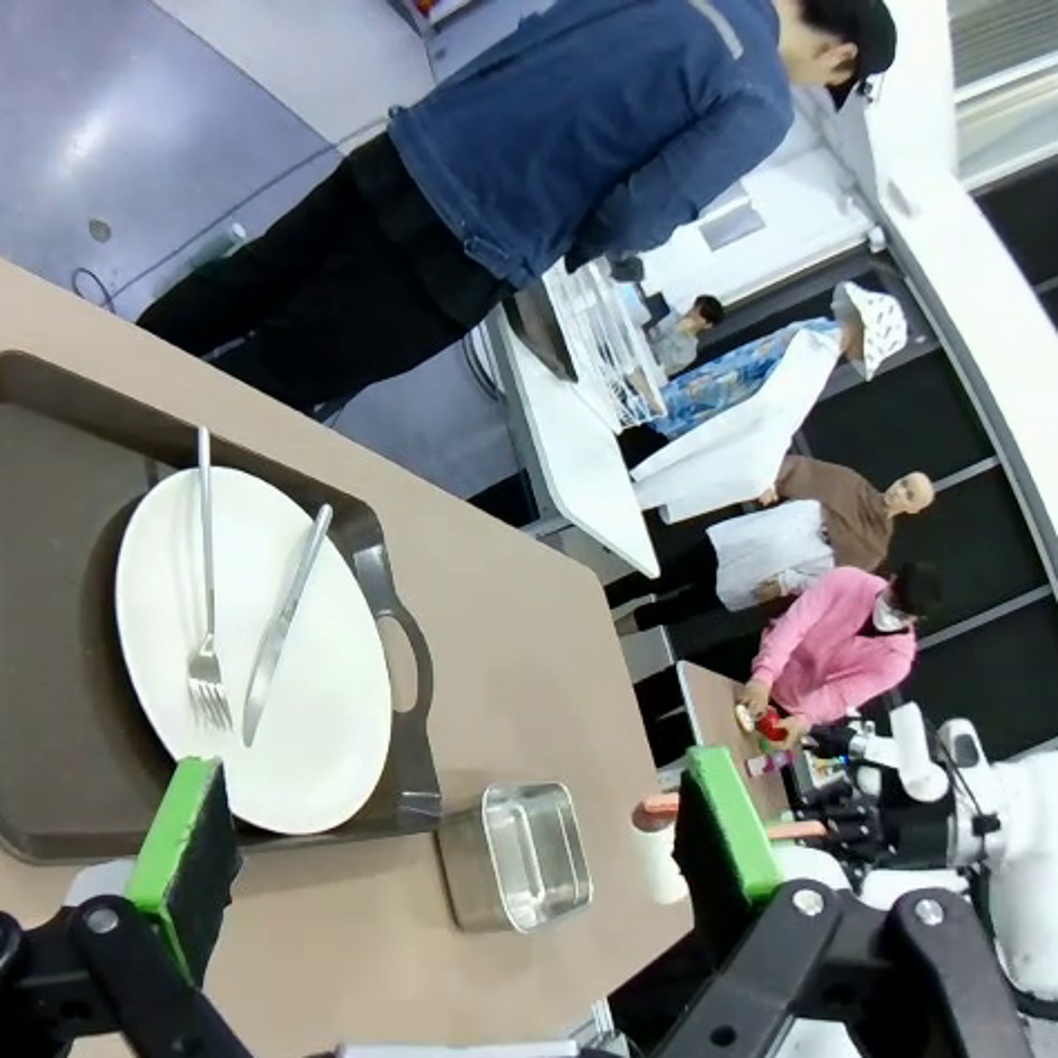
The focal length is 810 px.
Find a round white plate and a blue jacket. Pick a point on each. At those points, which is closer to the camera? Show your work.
Round white plate: at (293, 695), depth ≈ 54.5 cm
Blue jacket: at (581, 135), depth ≈ 99.0 cm
Depths: 54.5 < 99.0
Answer: round white plate
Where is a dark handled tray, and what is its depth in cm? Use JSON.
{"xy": [34, 648], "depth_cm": 39.0}
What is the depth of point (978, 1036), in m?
0.065
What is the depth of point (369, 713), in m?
0.595
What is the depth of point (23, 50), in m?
1.703
